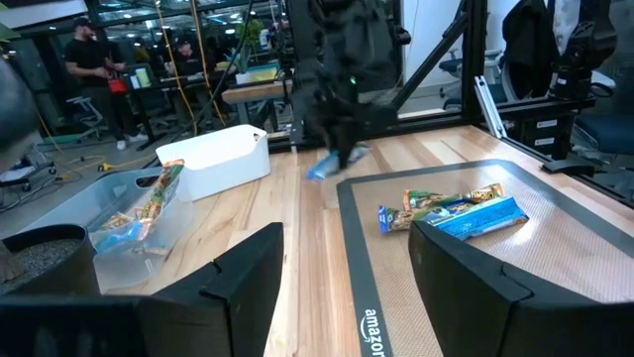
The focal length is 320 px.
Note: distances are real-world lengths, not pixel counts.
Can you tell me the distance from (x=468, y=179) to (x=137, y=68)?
13.564 feet

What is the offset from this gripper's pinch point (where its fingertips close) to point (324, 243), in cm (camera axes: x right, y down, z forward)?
(-0.4, 5.8, 29.2)

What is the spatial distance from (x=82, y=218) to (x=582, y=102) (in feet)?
3.210

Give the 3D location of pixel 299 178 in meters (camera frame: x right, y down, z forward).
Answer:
(-0.037, -0.007, 0.602)

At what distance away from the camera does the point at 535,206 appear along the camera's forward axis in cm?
40.5

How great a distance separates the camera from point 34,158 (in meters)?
3.761

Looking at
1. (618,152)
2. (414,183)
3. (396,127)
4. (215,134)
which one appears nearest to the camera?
(414,183)

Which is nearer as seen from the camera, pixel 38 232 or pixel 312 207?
pixel 38 232

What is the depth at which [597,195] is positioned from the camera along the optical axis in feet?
1.332

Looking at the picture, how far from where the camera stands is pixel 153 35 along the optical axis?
3.710 m

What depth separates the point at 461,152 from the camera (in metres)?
0.597

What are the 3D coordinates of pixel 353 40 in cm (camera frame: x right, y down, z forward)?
(4.2, -17.6, 39.9)

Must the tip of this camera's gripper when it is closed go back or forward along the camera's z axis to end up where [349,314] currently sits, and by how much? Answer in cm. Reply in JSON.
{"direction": "forward", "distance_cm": 18.7}

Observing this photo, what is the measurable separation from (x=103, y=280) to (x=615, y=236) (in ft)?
1.894

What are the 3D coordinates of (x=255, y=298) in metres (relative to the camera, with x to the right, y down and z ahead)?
(-0.015, 0.028, 0.075)

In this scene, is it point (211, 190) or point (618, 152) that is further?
point (618, 152)

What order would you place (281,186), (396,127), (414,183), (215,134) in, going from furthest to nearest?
(396,127) → (215,134) → (281,186) → (414,183)

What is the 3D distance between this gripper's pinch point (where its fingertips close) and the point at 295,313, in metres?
0.226

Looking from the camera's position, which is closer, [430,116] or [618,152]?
[430,116]

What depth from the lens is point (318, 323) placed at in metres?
0.292

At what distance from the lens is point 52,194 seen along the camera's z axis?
10.220ft

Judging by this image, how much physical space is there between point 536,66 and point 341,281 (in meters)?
1.861

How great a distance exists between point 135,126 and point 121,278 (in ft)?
14.226

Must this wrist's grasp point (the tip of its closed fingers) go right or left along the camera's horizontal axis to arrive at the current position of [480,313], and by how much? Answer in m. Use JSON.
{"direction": "right", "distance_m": 0.023}

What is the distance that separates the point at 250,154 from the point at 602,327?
588 millimetres

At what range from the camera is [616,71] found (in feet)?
4.437

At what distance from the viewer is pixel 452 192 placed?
0.467 meters
